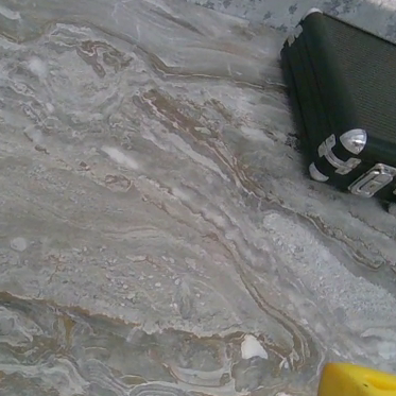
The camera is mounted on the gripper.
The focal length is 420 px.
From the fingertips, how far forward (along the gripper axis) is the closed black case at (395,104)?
The closed black case at (395,104) is 35.3 cm ahead.
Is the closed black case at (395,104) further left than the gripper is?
no
